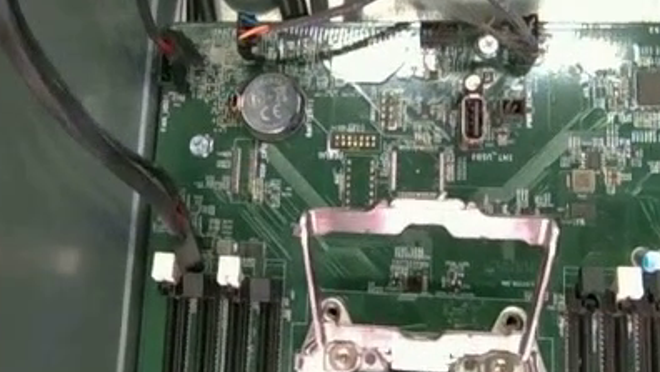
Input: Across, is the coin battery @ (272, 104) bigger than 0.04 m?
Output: No
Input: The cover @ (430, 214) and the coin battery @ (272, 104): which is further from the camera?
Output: The coin battery
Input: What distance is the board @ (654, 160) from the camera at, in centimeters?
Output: 20.5 cm
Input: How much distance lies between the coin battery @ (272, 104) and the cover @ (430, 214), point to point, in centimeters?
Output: 8.0 cm
